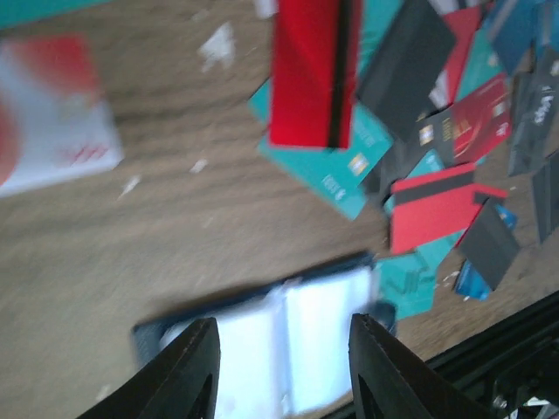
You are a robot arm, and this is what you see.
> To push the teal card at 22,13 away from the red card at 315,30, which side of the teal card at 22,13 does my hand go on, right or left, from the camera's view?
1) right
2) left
1
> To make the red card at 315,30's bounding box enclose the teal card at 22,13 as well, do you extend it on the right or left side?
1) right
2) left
2
